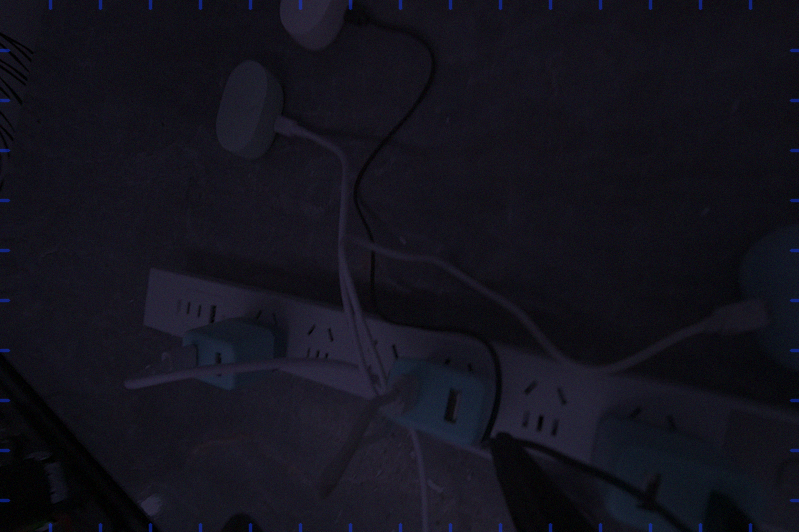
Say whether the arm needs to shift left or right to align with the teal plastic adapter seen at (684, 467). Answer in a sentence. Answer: The side of the gripper that the teal plastic adapter seen at (684, 467) is on is the right.
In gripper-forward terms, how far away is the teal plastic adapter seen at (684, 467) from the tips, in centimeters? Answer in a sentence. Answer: The along-axis distance from the fingertips to the teal plastic adapter seen at (684, 467) works out to 4.4 cm.
